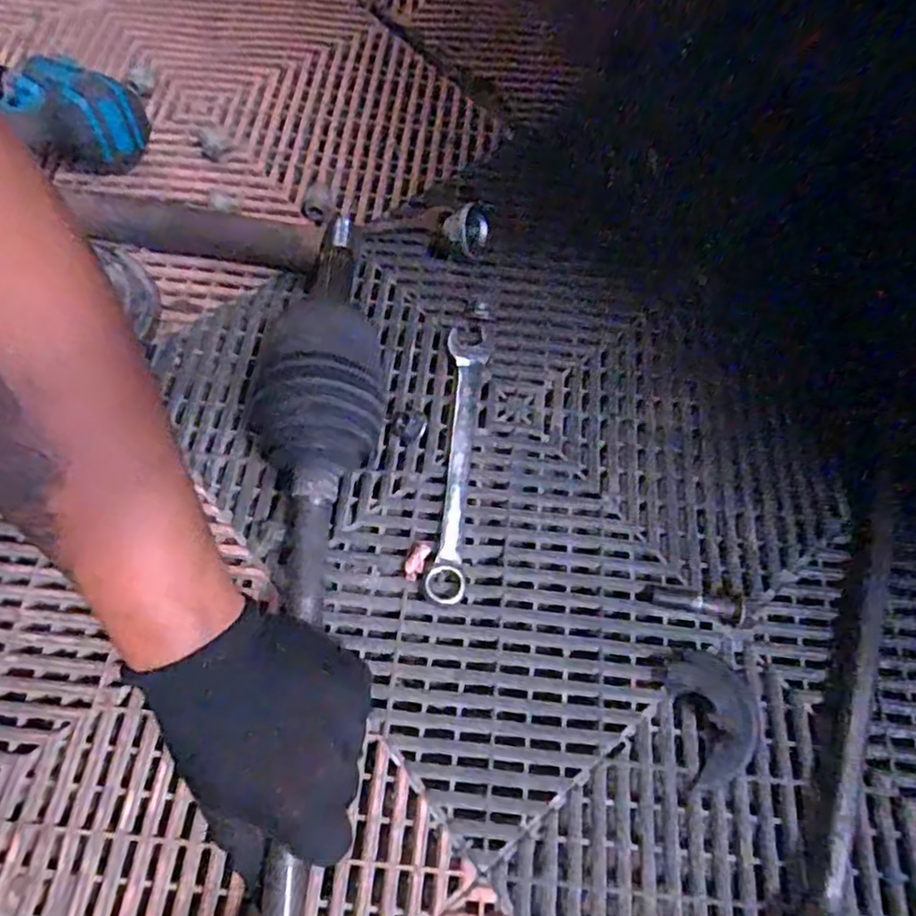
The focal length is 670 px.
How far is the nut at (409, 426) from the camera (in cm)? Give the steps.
Opposite edges: (391, 427), (427, 427)
Actual size across the view: about 2.5 cm
Size in the image = 427 - 391 = 36 px
Depth = focal length * actual size / size in the image = 670 * 2.5 / 36 = 46.5 cm
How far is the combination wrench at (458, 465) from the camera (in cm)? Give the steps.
Opposite edges: (470, 331), (442, 606)
Actual size across the view: about 18.7 cm
Size in the image = sqrt((470 - 442)^2 + (606 - 331)^2) = 276 px
Depth = focal length * actual size / size in the image = 670 * 18.7 / 276 = 45.4 cm
